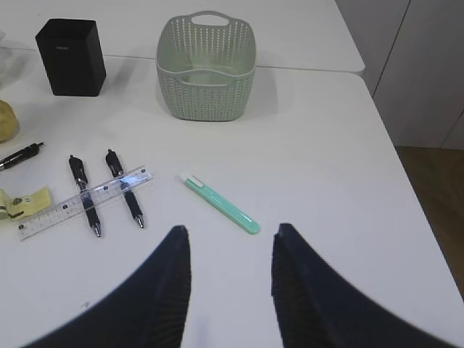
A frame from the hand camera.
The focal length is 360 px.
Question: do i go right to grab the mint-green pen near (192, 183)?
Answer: No

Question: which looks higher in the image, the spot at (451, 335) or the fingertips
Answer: The fingertips

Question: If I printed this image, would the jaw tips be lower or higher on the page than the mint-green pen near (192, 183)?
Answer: Lower

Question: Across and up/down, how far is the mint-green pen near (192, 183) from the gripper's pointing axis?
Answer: Left 43 millimeters / down 146 millimeters

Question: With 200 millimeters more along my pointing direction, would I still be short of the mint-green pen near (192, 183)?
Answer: Yes

